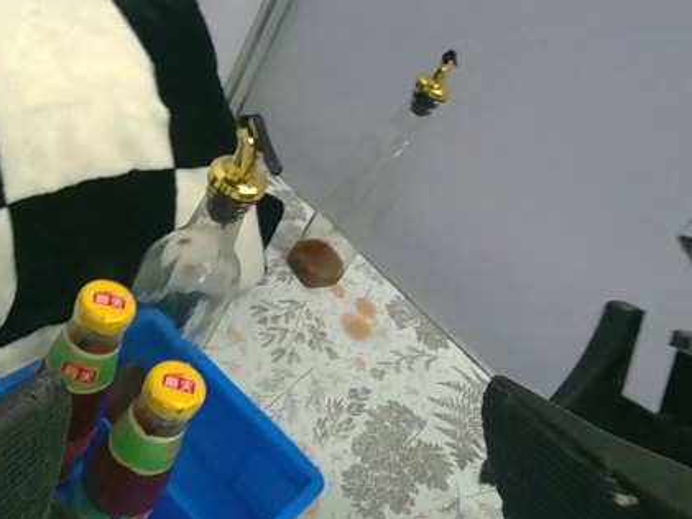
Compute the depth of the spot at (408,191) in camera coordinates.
Depth: 0.934 m.
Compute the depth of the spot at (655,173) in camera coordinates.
Depth: 0.776 m.
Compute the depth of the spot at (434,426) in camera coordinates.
Depth: 0.746 m.
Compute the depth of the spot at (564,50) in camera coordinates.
Depth: 0.789 m.
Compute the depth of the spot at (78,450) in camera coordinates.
Depth: 0.448 m.
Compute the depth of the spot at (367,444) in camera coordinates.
Depth: 0.681 m.
